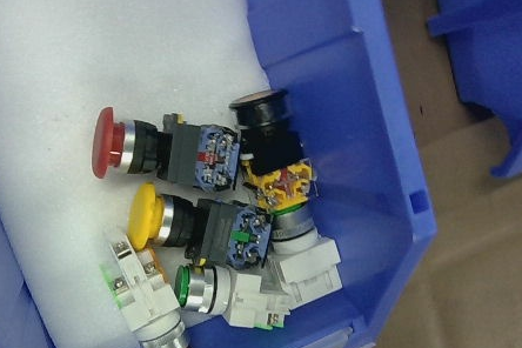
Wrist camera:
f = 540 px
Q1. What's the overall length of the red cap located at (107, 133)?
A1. 35mm

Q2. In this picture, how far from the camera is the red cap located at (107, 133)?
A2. 281mm

